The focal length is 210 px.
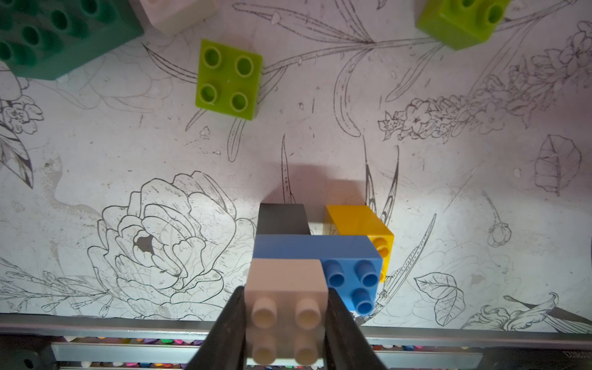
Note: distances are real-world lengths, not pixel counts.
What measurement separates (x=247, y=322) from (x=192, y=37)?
139 millimetres

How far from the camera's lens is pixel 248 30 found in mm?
119

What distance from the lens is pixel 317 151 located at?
0.464 feet

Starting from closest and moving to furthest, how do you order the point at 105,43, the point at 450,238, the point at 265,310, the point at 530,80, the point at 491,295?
the point at 265,310, the point at 105,43, the point at 530,80, the point at 450,238, the point at 491,295

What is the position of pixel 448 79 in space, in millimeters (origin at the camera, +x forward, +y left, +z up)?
(131, -102, 61)

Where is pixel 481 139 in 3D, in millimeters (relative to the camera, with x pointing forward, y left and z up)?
(144, -135, 27)

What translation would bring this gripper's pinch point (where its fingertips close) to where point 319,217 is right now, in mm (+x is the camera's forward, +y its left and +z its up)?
(62, -24, 25)

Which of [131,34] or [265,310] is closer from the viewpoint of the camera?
[265,310]

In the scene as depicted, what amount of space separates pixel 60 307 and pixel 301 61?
263 mm

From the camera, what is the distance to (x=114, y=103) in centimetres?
12.8

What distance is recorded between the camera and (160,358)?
0.19 metres

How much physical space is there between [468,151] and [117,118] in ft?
0.77

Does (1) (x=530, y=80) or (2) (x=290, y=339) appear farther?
(1) (x=530, y=80)

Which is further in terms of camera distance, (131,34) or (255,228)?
(255,228)

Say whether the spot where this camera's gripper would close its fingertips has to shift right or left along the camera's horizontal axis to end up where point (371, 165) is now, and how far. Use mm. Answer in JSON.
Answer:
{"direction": "right", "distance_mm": 59}

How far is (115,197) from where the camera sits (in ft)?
0.48

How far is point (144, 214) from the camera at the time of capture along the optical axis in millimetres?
150

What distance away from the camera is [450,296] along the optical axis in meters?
0.19

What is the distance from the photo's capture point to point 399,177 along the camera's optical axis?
15.0 centimetres

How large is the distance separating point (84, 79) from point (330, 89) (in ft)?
0.48

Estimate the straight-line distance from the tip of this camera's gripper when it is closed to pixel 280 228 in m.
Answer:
0.04

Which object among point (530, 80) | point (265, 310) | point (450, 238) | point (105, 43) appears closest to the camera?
point (265, 310)

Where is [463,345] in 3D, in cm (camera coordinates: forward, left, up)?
(20.2, -17.2, -14.9)

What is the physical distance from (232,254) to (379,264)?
0.11 metres

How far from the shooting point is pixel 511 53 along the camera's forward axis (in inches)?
5.05

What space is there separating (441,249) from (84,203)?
0.27 metres

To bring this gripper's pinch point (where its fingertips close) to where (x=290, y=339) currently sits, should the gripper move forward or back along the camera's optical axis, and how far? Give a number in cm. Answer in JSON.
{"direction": "back", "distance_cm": 1.7}
